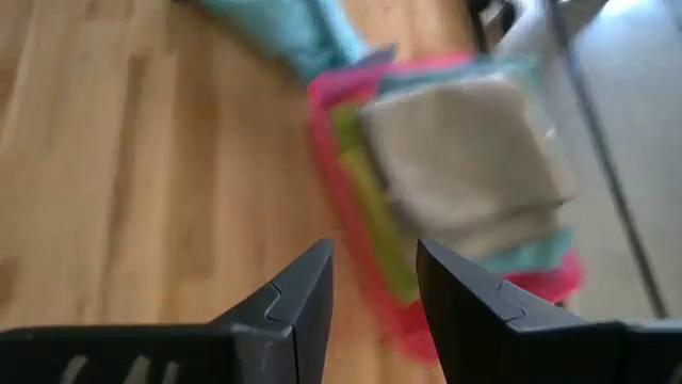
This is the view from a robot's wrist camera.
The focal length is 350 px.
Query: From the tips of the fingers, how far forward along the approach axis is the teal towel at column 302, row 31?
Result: 30.9 centimeters.
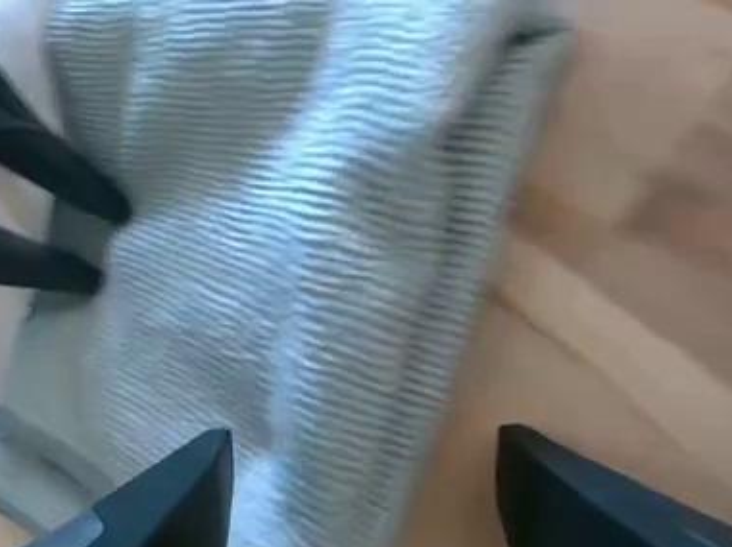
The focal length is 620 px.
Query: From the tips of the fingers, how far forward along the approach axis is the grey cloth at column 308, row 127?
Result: 3.7 centimeters.
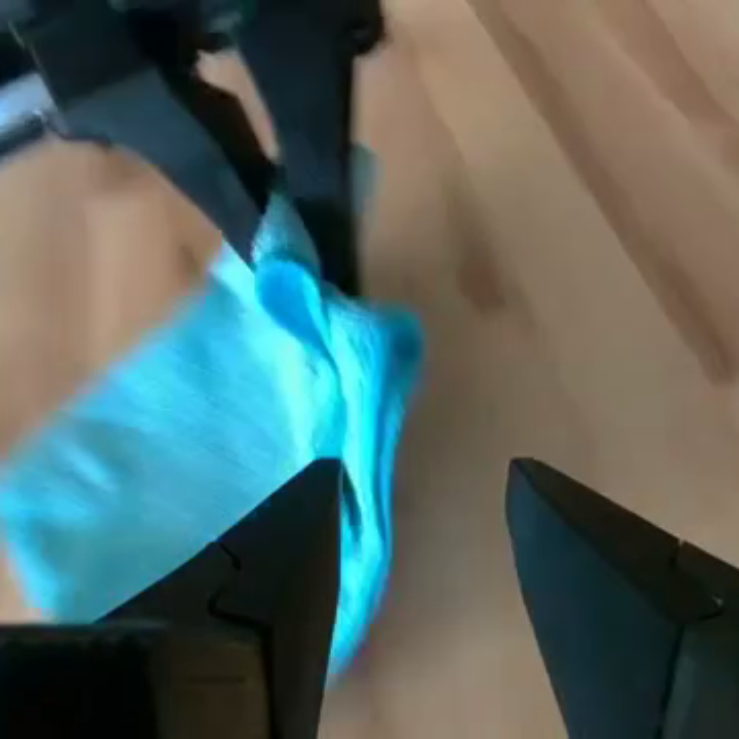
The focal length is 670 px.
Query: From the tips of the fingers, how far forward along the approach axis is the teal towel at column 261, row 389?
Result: 13.6 centimeters.
